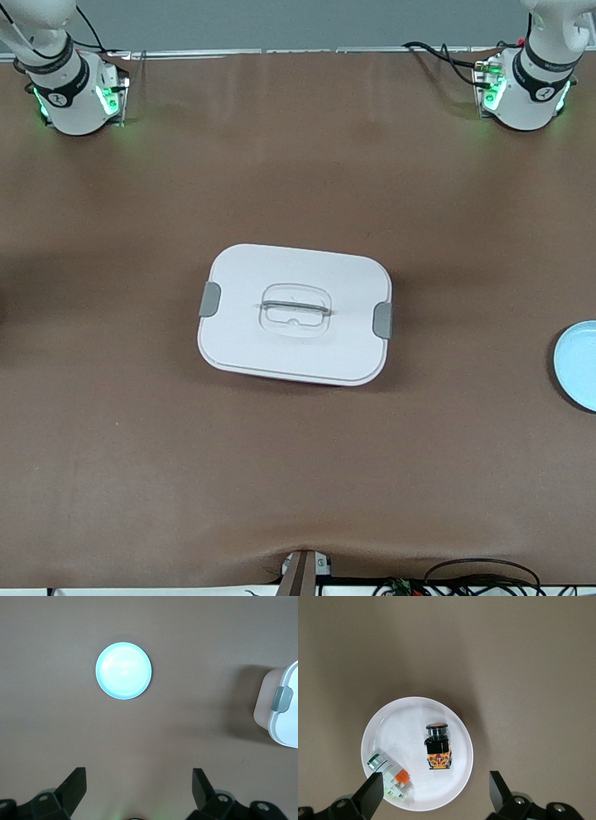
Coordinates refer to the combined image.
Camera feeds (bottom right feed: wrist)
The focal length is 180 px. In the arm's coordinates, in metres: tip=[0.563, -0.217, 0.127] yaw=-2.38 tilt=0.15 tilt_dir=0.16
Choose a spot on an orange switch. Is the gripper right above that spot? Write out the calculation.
Orange switch: pixel (438, 746)
Where the gripper would land: (449, 745)
Error right in the image ≈ -0.016 m
Error up in the image ≈ -0.001 m
Image right, in the arm's axes = (cos(yaw), sin(yaw)) = (cos(-2.38), sin(-2.38)) = (-0.724, -0.690)
Image up, in the arm's axes = (-sin(yaw), cos(yaw)) = (0.690, -0.724)
Move = error right * image right + error up * image up = -0.016 * (-0.724, -0.690) + (-0.001) * (0.690, -0.724) = (0.011, 0.012) m
New position = tip + move = (0.563, -0.217) + (0.011, 0.012) = (0.574, -0.205) m
Length of the move = sqrt(0.011^2 + 0.012^2) = 0.016 m
Lined up (within 0.02 m)? 0.016 < 0.02, so yes
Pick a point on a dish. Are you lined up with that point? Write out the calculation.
Dish: pixel (379, 727)
Where the gripper would land: (449, 745)
Error right in the image ≈ -0.121 m
Error up in the image ≈ 0.025 m
Image right, in the arm's axes = (cos(yaw), sin(yaw)) = (cos(-2.38), sin(-2.38)) = (-0.724, -0.690)
Image up, in the arm's axes = (-sin(yaw), cos(yaw)) = (0.690, -0.724)
Move = error right * image right + error up * image up = -0.121 * (-0.724, -0.690) + 0.025 * (0.690, -0.724) = (0.105, 0.065) m
New position = tip + move = (0.563, -0.217) + (0.105, 0.065) = (0.668, -0.152) m
Length of the move = sqrt(0.105^2 + 0.065^2) = 0.123 m
Lined up (within 0.02 m)? 0.123 >= 0.02, so no
